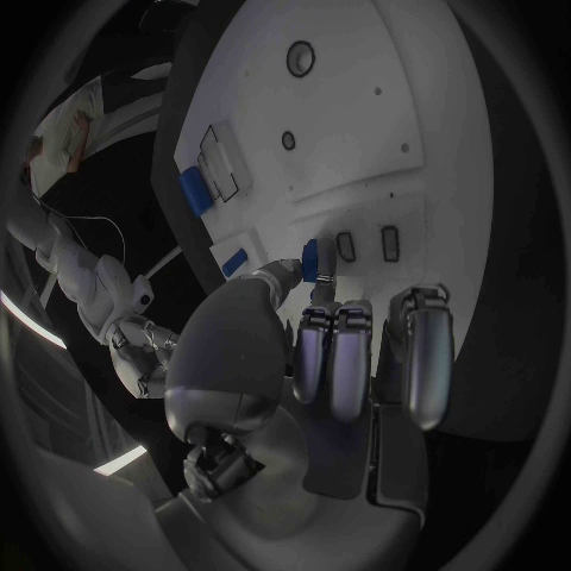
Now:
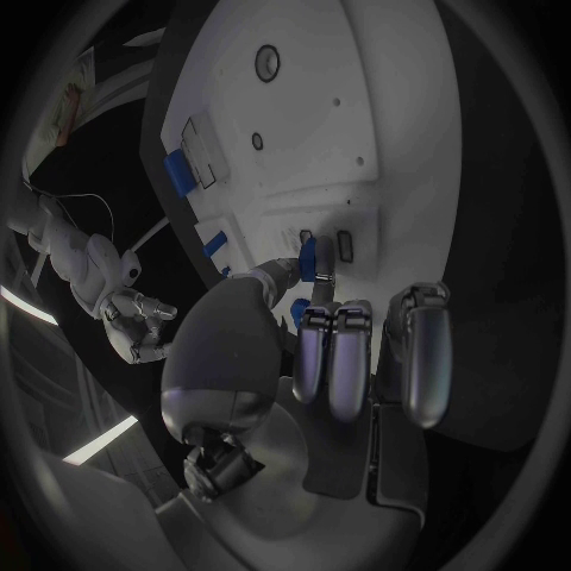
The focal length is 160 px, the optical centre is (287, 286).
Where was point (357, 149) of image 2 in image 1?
[401, 135]
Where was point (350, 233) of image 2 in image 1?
[396, 228]
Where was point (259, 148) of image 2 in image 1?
[291, 147]
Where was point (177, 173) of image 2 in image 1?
[194, 189]
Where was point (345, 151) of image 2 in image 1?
[388, 139]
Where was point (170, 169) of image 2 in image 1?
[186, 185]
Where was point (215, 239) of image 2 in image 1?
[234, 259]
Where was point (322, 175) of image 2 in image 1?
[364, 167]
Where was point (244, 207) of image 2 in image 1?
[268, 219]
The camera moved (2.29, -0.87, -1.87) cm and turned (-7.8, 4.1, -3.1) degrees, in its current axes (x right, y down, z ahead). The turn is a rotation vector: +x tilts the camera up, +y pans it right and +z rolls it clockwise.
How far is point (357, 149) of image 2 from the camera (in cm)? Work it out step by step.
Match in image 1: (401, 135)
Lens distortion: too large to triangulate
Estimated depth ~ 7.5 cm
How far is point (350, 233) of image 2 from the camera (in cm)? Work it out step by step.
Match in image 1: (396, 228)
Lens distortion: too large to triangulate
Estimated depth ~ 11.1 cm
